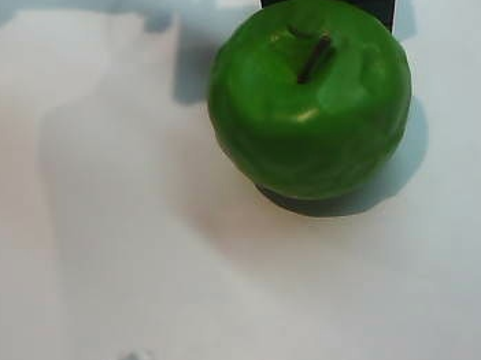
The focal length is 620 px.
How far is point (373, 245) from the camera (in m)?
0.261
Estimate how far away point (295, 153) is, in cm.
22.6
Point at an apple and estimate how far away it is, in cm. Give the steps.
Location: (310, 91)
Edge pixels: (238, 168), (381, 25)
Apparent size = √((381 - 238)² + (168 - 25)²) = 202 px
Real size ≈ 7.7 cm
Distance from the camera = focal length × real size / apparent size = 620 × 7.7 / 202 = 23.6 cm
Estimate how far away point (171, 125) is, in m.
0.313
